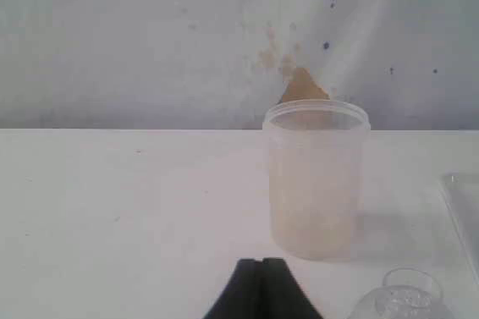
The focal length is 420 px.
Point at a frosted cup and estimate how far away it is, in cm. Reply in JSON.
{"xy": [316, 136], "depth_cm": 34.7}
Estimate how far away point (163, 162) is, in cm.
62.5
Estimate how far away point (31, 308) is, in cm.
37.1
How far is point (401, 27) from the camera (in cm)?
67.9
